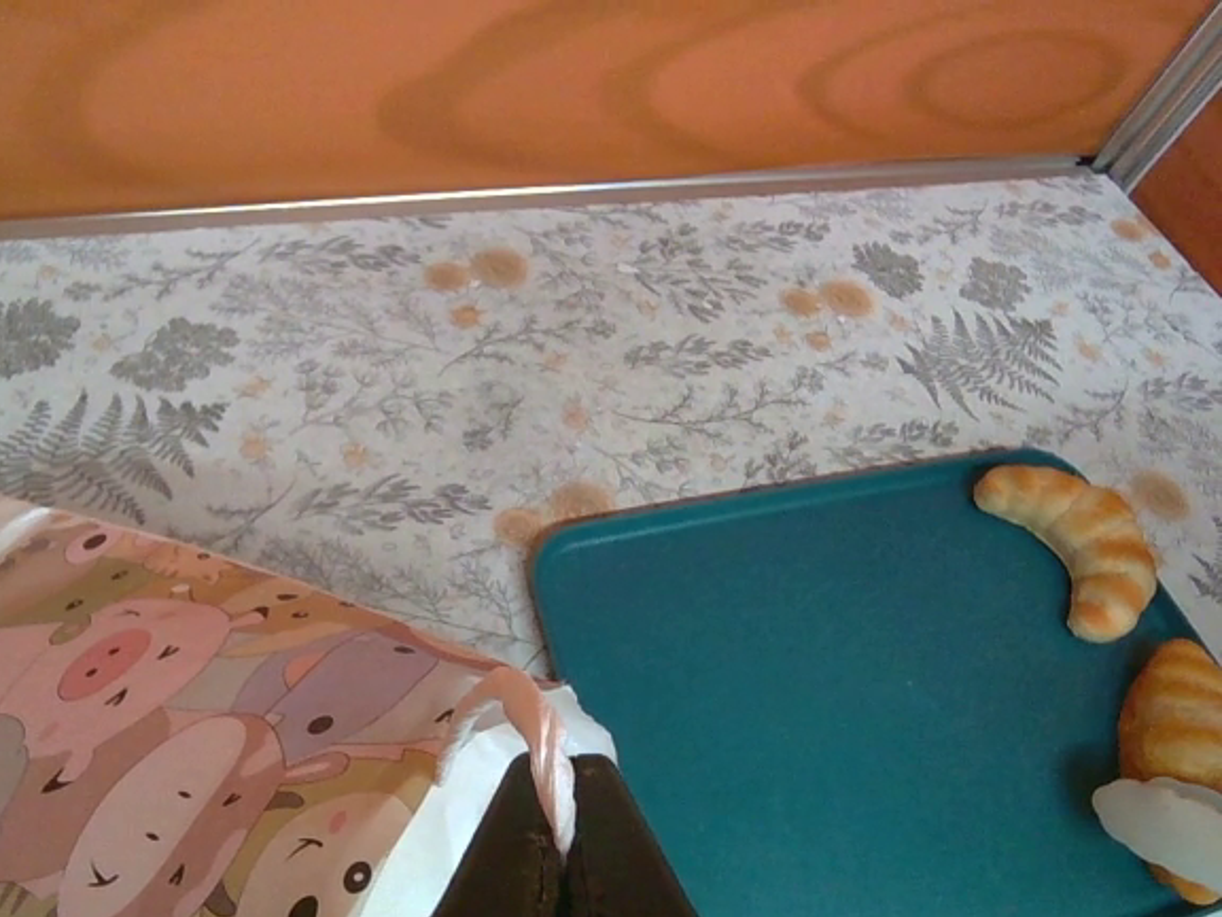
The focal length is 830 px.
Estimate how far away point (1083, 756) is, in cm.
43.9
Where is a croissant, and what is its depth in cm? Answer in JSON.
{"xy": [1083, 521], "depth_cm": 48.5}
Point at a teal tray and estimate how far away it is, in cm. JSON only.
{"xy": [856, 710], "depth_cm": 43.6}
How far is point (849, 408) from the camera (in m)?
0.558
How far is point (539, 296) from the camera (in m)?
0.572
